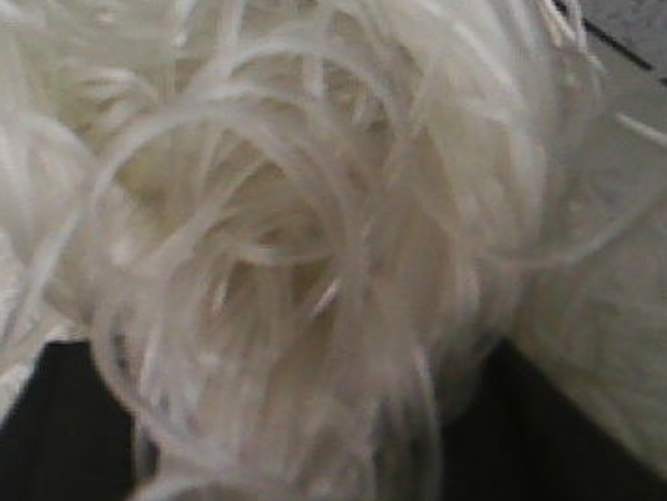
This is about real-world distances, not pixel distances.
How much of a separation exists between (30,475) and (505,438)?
4.4 cm

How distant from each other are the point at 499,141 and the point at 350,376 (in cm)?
3.8

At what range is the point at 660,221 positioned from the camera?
192 mm

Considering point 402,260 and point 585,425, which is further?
point 402,260

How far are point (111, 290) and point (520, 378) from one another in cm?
4.6

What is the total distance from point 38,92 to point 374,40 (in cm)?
4.5

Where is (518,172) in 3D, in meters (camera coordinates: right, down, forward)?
(0.023, -0.010, 0.119)

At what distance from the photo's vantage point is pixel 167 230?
0.11 meters

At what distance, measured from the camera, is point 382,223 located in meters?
0.11

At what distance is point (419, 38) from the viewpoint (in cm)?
11.9

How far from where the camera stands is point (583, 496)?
80mm

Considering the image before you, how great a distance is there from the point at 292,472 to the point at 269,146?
0.04 m

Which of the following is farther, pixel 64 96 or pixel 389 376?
pixel 64 96

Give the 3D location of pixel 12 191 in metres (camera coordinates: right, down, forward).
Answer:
(-0.043, -0.008, 0.119)

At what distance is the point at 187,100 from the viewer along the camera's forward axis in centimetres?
11.4

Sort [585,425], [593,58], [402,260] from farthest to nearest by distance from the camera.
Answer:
[593,58], [402,260], [585,425]

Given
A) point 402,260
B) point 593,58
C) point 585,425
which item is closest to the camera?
point 585,425

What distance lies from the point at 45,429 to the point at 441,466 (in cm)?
3.8

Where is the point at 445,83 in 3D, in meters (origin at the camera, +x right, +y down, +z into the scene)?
(0.014, -0.021, 0.118)

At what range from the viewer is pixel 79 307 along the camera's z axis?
111mm

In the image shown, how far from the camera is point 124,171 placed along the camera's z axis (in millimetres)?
115

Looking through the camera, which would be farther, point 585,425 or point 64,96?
point 64,96

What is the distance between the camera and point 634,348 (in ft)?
0.53
